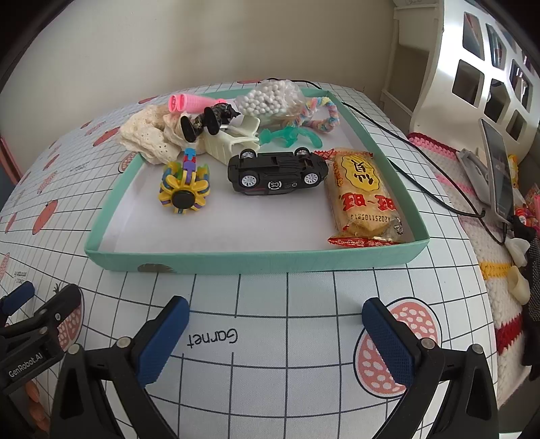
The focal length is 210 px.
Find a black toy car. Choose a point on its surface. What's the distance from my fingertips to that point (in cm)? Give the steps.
Where the fingertips would meet: at (275, 295), depth ≈ 12.9 cm
Black toy car: at (277, 174), depth ≈ 14.2 cm
Ahead = object depth − fingertip depth = 14.2 − 12.9 = 1.3 cm
Right of the fingertips ≈ 0.1 cm
Down from the fingertips ≈ -8.2 cm
Total distance = √(ahead² + right² + down²) = √(1.3² + 0.1² + (-8.2)²) = 8.3 cm
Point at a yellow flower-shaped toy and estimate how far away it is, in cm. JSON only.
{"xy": [184, 188], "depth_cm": 13.0}
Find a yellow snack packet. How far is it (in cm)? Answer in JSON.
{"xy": [366, 194], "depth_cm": 12.8}
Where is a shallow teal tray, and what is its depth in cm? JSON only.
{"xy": [256, 261], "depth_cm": 11.2}
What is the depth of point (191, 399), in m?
0.082
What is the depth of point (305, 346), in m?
0.102
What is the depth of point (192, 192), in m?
0.135
